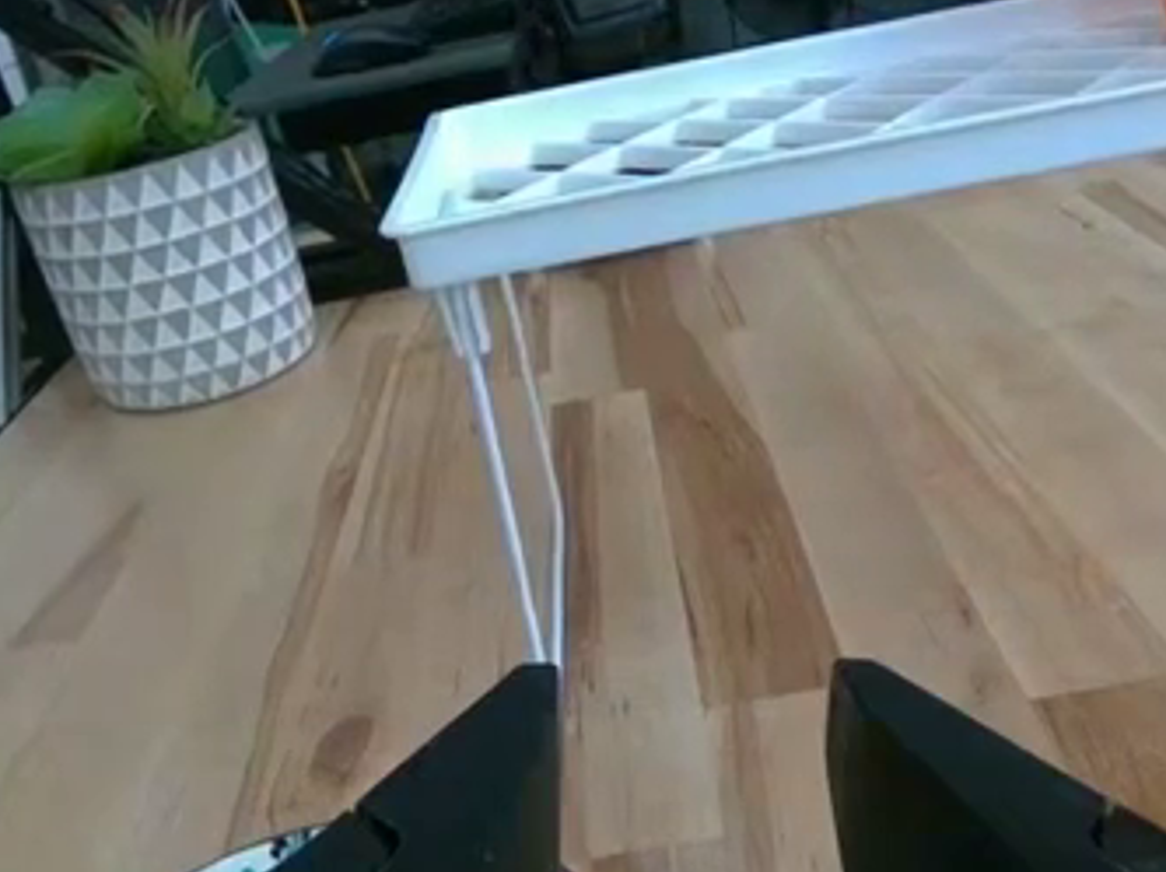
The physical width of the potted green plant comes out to 13.0 cm.
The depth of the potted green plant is 58.2 cm.
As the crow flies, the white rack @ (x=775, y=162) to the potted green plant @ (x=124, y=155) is 44.8 cm.
